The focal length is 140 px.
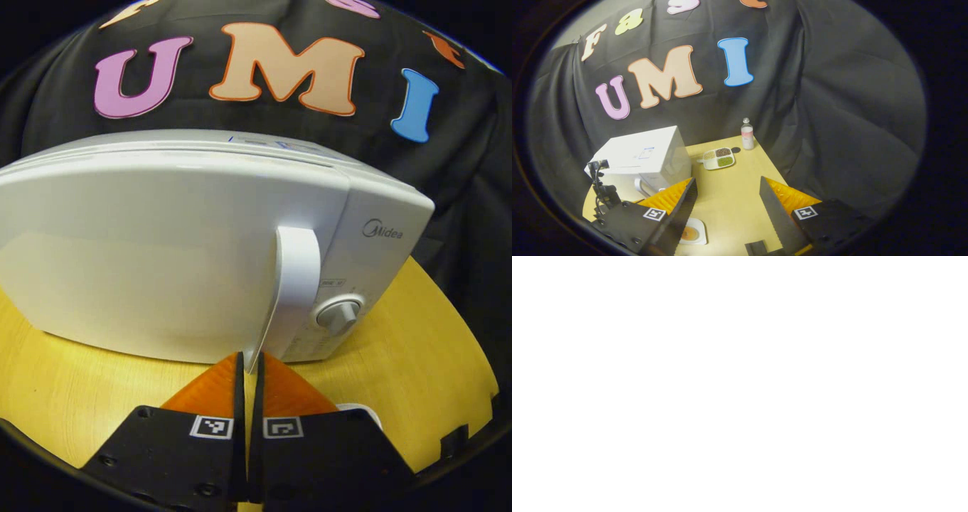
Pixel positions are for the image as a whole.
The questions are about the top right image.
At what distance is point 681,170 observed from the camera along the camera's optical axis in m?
0.45

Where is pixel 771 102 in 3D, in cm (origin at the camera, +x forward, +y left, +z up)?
(76.7, -19.3, 16.9)

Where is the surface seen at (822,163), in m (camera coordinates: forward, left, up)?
(0.722, -0.546, -0.264)

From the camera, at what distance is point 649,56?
18.01 inches

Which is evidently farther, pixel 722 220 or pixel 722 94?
pixel 722 94

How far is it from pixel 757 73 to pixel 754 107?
213 mm

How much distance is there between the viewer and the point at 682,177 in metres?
0.43

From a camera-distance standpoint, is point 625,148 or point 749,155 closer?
point 625,148

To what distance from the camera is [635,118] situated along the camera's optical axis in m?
0.60

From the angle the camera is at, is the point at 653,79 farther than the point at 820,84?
No

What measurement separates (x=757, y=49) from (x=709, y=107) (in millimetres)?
445

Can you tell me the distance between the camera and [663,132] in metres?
0.49

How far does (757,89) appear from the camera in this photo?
0.70 m

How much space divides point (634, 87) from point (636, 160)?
47.7 centimetres

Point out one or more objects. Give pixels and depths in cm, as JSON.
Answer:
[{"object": "small bottle", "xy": [746, 134], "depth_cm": 64.7}, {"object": "microwave", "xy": [645, 156], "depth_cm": 34.1}]

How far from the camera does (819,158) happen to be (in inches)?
29.56

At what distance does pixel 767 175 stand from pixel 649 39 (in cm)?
96.0

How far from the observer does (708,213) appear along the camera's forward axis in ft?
1.25
